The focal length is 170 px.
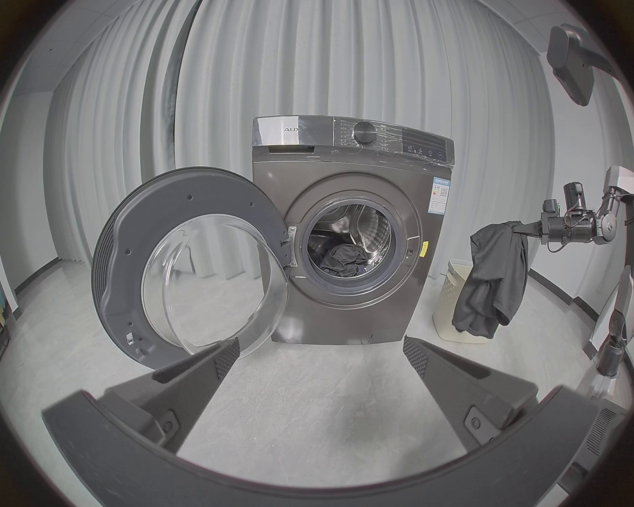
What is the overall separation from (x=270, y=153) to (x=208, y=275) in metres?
1.06

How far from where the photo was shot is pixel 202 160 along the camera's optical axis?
0.83 m

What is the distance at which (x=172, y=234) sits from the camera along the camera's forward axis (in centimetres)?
23.0

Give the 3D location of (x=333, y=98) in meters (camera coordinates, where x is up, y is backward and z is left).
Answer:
(0.880, -0.782, -0.095)

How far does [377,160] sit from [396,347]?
76.7 cm

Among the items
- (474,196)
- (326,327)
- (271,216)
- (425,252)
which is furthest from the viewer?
(474,196)

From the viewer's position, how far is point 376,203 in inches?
18.59

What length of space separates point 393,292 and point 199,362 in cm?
63.3

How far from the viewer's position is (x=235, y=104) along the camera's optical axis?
0.72 meters

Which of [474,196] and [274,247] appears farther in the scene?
[474,196]

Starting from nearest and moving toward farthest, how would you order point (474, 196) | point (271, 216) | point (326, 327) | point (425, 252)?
point (271, 216), point (425, 252), point (326, 327), point (474, 196)

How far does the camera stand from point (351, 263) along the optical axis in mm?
724

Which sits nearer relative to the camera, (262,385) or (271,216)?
(271,216)

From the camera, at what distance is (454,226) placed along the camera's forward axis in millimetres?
1020

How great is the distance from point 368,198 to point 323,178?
138mm

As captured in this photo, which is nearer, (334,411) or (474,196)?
(334,411)

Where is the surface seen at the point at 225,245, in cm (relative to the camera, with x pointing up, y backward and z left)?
(4.8, -104.7, 59.0)

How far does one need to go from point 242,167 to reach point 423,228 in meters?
0.96

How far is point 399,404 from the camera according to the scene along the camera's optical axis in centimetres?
46.1

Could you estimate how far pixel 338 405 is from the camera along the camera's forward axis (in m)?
0.48

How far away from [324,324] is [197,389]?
643 mm

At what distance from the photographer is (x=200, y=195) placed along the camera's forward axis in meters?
0.25

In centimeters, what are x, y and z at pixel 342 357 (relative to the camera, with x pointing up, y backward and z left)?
(-43.7, -66.7, -10.5)
